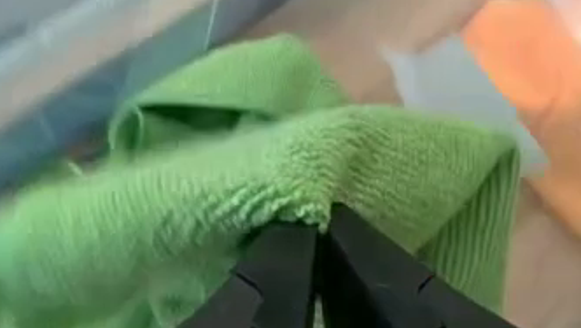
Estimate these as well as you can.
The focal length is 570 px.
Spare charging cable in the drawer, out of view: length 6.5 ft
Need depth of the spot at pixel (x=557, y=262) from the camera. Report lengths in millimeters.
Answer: roughly 332 mm
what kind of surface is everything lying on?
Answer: It's a plain tan or light brown surface, though it's blurry.
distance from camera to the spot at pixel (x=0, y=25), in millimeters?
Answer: roughly 142 mm
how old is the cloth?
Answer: can't tell from the photo
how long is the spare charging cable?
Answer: The spare charging cable is 6.5 ft long.
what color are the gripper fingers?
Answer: The gripper fingers are black.
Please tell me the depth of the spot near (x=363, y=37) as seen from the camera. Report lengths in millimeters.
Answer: roughly 319 mm
